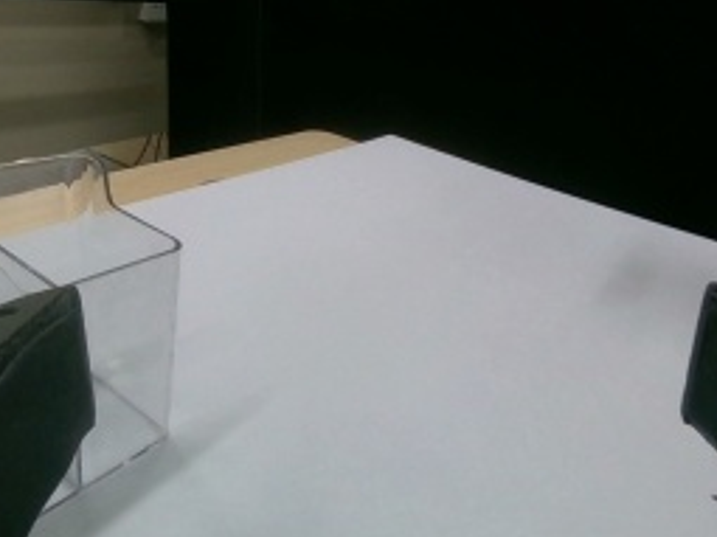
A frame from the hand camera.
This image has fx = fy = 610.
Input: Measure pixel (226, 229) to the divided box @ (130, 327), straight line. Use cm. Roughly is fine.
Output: 23 centimeters
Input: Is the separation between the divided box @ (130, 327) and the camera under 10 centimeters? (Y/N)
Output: N
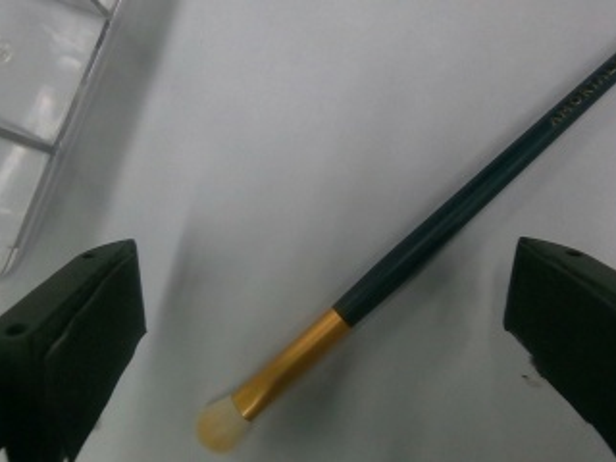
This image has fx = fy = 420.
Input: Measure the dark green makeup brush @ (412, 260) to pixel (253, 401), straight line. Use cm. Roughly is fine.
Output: 6 centimeters
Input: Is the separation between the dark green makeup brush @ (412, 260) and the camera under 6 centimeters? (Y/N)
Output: N
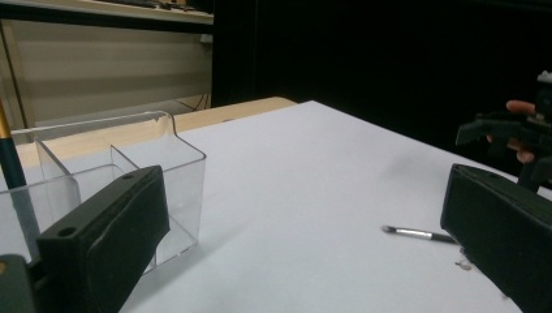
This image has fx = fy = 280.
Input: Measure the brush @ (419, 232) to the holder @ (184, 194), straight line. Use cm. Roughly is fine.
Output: 26 centimeters
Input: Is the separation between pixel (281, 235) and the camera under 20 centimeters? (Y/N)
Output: N
